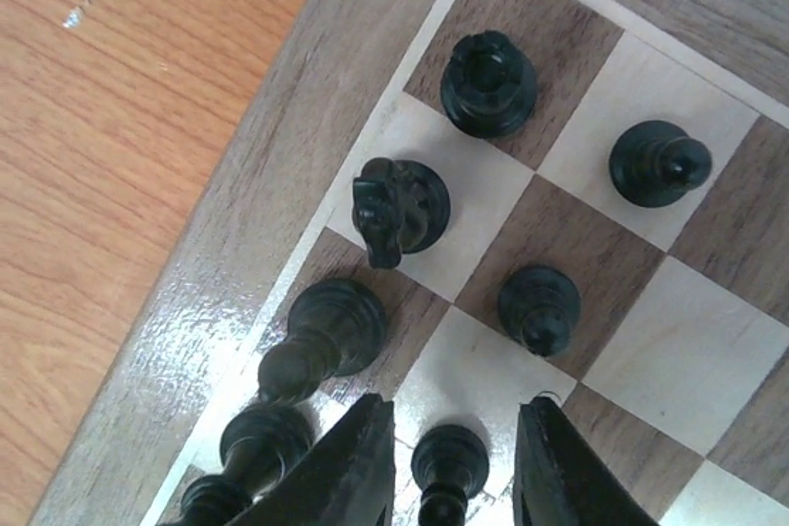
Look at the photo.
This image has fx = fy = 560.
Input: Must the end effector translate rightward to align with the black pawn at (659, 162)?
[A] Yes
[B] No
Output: A
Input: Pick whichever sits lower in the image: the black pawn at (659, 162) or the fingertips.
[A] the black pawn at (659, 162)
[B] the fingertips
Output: B
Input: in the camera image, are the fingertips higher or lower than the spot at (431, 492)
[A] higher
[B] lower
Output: A
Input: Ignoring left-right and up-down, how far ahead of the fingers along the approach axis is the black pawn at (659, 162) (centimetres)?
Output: 1.0 centimetres
